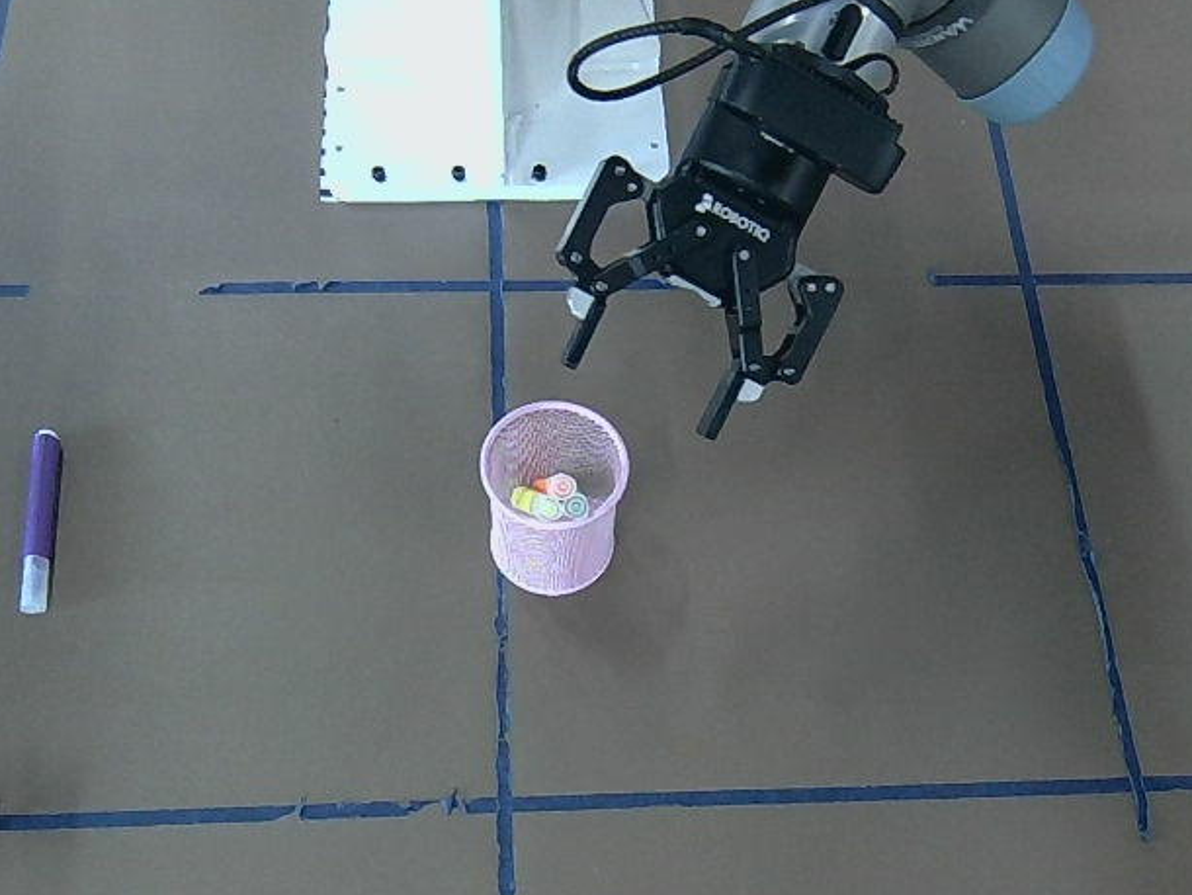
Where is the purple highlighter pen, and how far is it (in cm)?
(45, 471), 90.9 cm
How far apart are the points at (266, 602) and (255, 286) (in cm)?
25.6
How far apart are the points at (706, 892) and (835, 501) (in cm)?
29.1
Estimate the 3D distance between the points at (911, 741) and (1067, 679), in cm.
11.6
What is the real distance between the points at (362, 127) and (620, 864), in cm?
60.1
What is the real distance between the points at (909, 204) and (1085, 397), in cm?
20.9
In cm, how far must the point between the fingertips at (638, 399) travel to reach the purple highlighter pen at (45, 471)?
43.7
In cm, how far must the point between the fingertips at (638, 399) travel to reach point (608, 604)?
20.4
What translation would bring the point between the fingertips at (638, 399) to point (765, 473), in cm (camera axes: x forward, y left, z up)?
21.9, -9.5, -1.2
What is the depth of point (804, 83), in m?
0.598
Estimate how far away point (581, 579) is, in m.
0.890
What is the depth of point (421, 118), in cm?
103.3
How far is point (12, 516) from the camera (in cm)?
90.0
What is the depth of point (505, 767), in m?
0.844
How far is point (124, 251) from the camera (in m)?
0.993
